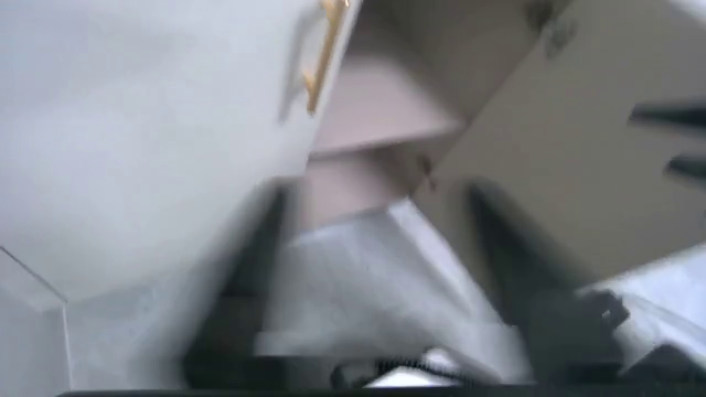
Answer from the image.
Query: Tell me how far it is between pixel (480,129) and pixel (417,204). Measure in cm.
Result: approx 28.0 centimetres
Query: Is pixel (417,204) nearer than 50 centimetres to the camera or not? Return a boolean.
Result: False
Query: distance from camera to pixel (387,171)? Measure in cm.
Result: About 96.2 centimetres.
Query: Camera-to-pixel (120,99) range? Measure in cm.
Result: Around 31.9 centimetres.
